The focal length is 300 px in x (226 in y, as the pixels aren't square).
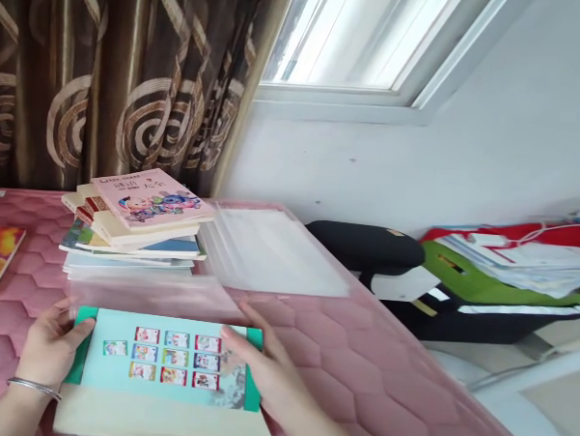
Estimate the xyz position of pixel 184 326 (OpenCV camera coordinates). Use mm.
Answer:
(-106, 166, 350)

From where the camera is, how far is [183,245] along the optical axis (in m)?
0.48

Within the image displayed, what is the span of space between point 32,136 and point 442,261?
1504 mm

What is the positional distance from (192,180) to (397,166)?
2.292ft

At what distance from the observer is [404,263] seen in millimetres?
1187

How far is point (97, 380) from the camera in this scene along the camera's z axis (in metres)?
0.29

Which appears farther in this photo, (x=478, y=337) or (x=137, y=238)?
(x=478, y=337)

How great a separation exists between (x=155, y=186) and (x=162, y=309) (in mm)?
279

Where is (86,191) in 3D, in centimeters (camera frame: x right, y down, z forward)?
(-33.1, -6.2, 47.1)

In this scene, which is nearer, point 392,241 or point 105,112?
point 105,112

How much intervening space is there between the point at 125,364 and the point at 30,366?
0.10 meters

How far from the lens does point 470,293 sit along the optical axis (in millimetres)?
1529

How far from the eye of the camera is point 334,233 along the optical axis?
3.689ft

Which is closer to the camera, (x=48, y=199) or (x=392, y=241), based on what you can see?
(x=48, y=199)

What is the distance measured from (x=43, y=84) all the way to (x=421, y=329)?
6.755ft

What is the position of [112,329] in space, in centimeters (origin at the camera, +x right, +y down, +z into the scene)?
(-18.1, 17.6, 31.6)

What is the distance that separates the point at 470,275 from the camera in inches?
60.24

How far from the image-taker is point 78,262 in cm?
41.4

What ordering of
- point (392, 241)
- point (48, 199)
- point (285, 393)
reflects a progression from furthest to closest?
1. point (392, 241)
2. point (48, 199)
3. point (285, 393)

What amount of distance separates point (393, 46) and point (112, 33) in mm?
849

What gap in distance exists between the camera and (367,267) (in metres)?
1.14

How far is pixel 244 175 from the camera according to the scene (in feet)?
3.35

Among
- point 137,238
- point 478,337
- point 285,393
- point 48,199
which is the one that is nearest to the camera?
point 285,393
